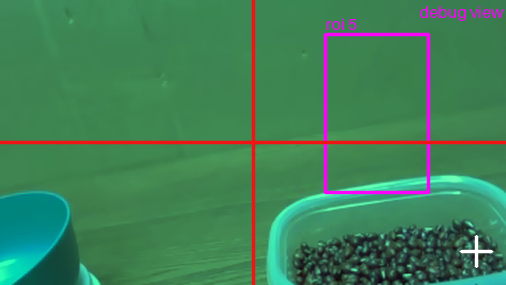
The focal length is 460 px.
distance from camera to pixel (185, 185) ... 57.4 cm
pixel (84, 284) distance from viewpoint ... 35.8 cm
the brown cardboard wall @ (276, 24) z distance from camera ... 57.5 cm
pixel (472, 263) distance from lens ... 28.7 cm
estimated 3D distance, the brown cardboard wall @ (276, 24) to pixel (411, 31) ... 16.5 cm
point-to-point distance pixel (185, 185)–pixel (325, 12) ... 27.5 cm
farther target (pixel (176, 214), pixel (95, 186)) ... pixel (95, 186)
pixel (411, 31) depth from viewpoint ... 56.7 cm
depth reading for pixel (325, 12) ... 56.6 cm
